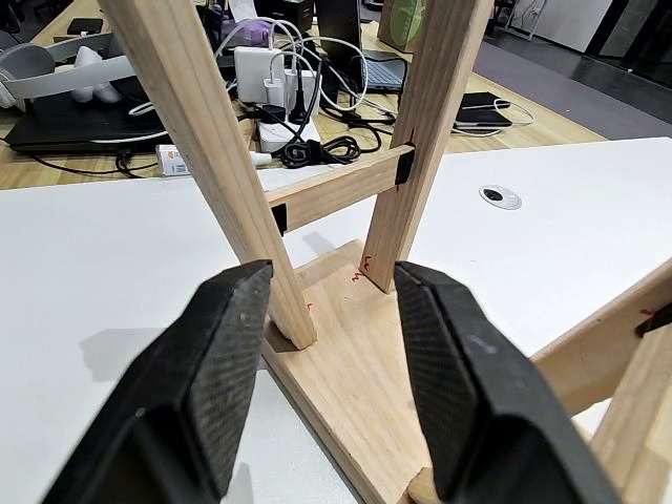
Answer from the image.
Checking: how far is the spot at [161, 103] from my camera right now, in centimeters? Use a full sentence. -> The photo places the spot at [161, 103] at a depth of 10.8 cm.
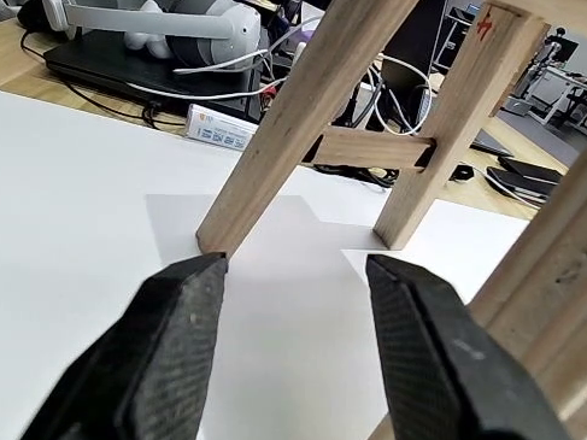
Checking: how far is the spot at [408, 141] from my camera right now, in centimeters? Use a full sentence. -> The photo places the spot at [408, 141] at a depth of 29.3 cm.
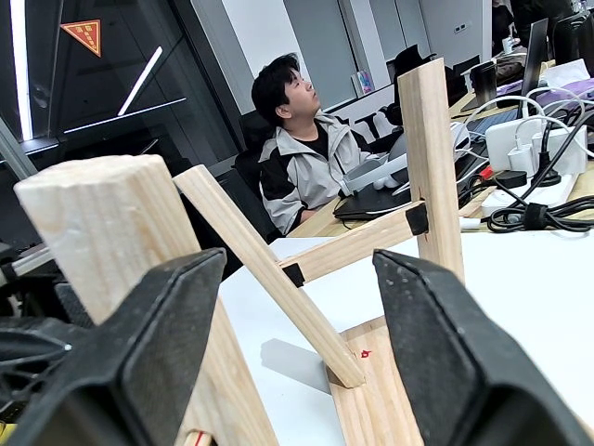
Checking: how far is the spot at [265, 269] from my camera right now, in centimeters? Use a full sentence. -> The photo places the spot at [265, 269] at a depth of 20.2 cm.
